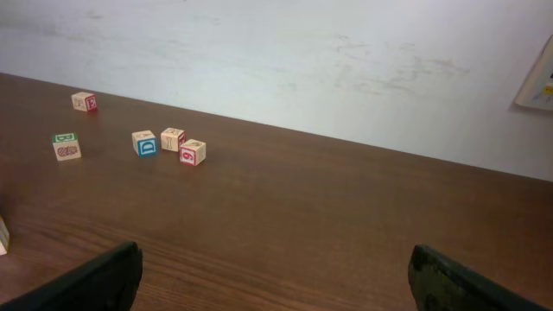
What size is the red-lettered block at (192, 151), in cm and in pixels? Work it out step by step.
Real span ≈ 4.2 cm
Opposite edges: (192, 139), (192, 165)
Apparent span = 165 - 139 = 26 px
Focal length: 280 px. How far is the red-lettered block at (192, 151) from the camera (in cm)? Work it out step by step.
Depth = focal length × real span / apparent span = 280 × 4.2 / 26 = 45.2 cm
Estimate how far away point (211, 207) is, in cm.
37.6
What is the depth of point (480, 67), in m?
0.514
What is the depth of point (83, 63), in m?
0.667
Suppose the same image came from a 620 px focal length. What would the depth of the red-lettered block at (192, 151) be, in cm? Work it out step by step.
Depth = focal length × real span / apparent span = 620 × 4.2 / 26 = 100.2 cm
